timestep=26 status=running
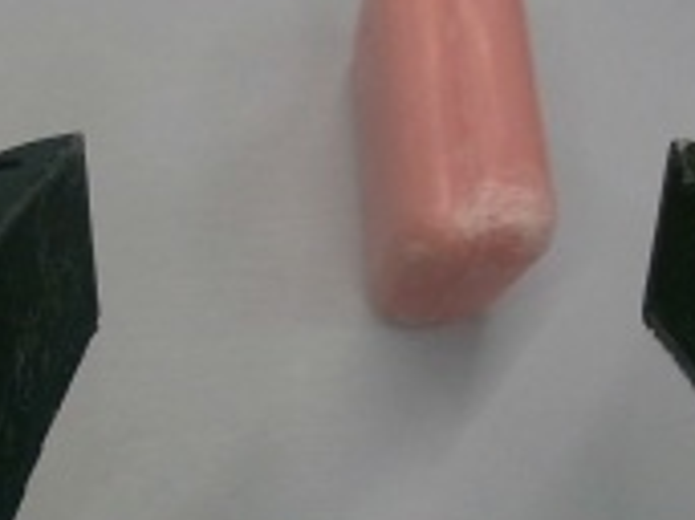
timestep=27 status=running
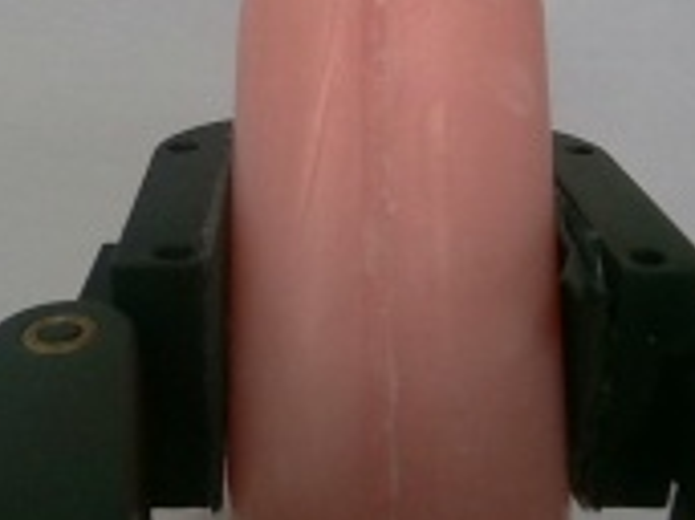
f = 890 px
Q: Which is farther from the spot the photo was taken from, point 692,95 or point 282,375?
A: point 692,95
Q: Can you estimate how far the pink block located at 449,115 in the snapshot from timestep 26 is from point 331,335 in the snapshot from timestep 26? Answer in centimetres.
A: I'd say 6.3 centimetres.
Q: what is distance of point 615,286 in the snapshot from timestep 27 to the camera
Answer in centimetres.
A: The camera is 7.4 centimetres from point 615,286 in the snapshot from timestep 27.
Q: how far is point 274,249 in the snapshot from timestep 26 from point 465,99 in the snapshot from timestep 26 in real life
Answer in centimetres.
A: About 6.4 centimetres apart.
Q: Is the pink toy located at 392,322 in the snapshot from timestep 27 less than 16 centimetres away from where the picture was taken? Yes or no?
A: yes
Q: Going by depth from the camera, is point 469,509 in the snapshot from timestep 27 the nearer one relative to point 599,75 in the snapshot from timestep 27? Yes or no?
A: yes
